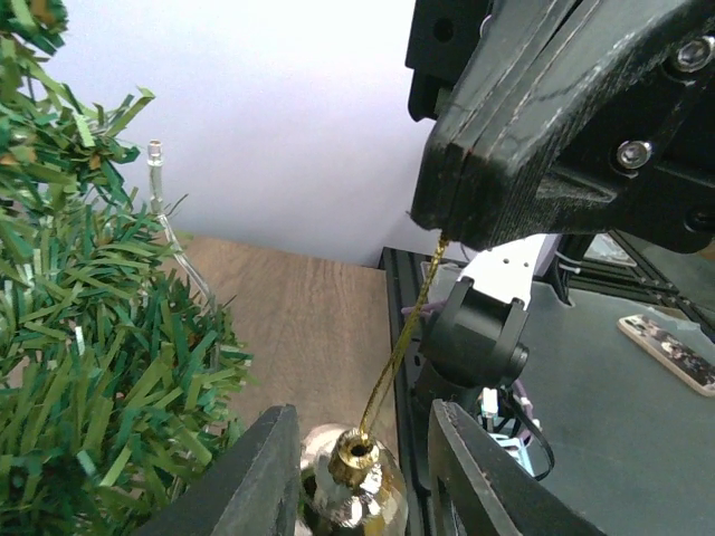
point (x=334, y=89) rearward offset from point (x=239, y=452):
52.1 cm
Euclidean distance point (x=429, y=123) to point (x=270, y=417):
59.8 cm
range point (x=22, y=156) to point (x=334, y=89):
57.5 cm
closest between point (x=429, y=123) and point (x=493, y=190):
Point (x=493, y=190)
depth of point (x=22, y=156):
6.4 cm
